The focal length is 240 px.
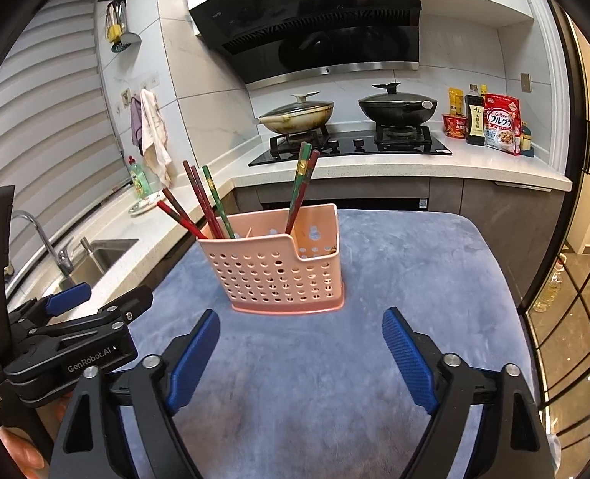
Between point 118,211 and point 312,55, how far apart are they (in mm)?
1159

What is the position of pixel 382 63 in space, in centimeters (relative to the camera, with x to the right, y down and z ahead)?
(39.9, -83.2, 83.4)

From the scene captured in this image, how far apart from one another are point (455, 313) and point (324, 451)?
0.848 ft

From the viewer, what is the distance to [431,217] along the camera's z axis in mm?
482

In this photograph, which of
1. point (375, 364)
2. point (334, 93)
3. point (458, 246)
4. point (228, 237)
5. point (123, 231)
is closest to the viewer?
point (375, 364)

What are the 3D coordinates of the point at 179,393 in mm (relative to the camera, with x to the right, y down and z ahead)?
(-41, 53, 63)

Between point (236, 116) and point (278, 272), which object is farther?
point (236, 116)

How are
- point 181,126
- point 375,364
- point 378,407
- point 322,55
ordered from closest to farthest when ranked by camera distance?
point 378,407
point 375,364
point 181,126
point 322,55

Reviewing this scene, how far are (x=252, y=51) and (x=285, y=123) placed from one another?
48.2 centimetres

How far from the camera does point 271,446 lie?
191 millimetres

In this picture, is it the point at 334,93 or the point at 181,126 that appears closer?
the point at 181,126

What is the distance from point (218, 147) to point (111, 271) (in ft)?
2.29

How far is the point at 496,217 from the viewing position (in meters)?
0.61

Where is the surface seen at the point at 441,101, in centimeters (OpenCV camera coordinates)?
(73.2, -71.4, 88.5)

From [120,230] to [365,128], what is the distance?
1196 mm

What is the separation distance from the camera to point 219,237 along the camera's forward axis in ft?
1.14

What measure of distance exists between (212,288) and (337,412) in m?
0.32

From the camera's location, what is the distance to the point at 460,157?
0.62 meters

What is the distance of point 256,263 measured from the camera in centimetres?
30.0

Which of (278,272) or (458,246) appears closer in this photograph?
(278,272)

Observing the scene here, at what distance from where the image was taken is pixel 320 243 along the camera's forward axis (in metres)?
0.34

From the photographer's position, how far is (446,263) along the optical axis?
1.184ft

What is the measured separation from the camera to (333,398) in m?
0.23
